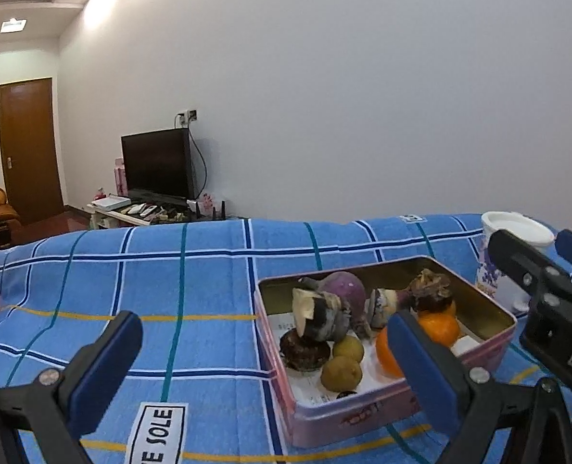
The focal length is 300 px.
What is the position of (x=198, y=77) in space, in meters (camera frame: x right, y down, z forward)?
(-0.518, -0.951, 1.566)

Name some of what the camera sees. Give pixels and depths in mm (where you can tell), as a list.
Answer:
- blue checked cloth (200,266): 320 mm
- rounded purple fruit (345,288)
- white label reading LOVE SOLE (157,458): 130 mm
- shallow pink metal tin (374,415): 152 mm

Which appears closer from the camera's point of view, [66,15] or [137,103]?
[137,103]

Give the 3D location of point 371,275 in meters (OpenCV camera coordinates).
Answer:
(0.091, 0.046, 0.301)

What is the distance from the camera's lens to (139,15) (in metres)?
1.676

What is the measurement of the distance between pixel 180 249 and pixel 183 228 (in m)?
0.033

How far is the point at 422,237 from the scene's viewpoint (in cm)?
36.2

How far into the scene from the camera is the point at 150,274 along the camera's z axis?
0.309 meters

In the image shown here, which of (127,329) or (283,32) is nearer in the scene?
(127,329)

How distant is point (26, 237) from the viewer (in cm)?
255.8

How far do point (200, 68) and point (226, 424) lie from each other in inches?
72.58

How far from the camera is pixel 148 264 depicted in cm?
31.5

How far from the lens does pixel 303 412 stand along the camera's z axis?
0.138m

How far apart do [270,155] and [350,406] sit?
4.685ft

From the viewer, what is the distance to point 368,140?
120.1cm

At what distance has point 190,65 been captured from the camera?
1571mm

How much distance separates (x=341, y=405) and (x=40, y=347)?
27.8 centimetres

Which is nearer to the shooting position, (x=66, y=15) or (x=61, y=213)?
(x=66, y=15)
